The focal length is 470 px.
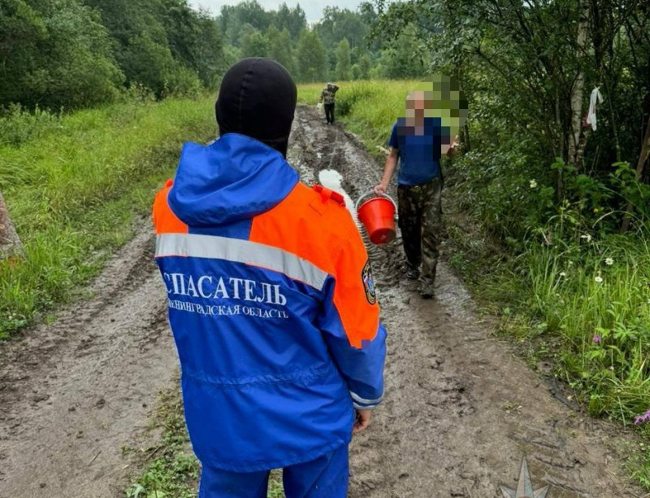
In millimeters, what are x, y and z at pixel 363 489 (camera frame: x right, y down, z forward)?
(190, 1181, 2322)

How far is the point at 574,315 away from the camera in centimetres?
327

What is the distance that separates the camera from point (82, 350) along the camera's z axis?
3705 millimetres

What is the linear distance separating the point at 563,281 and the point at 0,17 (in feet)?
41.7

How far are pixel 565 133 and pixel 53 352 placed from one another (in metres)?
4.56

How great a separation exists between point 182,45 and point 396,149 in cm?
2853

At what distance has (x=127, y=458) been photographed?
2.58m

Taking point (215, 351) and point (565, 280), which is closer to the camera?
point (215, 351)

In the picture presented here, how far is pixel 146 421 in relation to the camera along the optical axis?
2859 millimetres

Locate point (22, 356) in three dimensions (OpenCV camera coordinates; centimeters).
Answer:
(-233, 82, 363)

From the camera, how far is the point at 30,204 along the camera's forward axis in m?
6.12

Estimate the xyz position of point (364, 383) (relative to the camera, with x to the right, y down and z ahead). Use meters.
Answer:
(0.12, 0.40, 1.40)

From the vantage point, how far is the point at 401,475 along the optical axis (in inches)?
93.7

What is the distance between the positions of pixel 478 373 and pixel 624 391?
811 mm

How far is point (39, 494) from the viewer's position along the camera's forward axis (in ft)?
7.89

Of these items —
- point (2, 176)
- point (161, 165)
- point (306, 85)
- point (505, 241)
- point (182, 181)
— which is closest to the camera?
point (182, 181)

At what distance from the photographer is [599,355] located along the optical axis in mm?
2854

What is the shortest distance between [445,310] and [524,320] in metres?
0.63

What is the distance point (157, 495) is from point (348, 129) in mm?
12567

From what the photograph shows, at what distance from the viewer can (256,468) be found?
1.32 m

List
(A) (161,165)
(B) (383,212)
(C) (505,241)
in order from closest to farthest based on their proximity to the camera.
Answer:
(B) (383,212) → (C) (505,241) → (A) (161,165)

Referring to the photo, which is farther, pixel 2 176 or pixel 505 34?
pixel 2 176

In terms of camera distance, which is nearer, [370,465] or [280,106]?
[280,106]
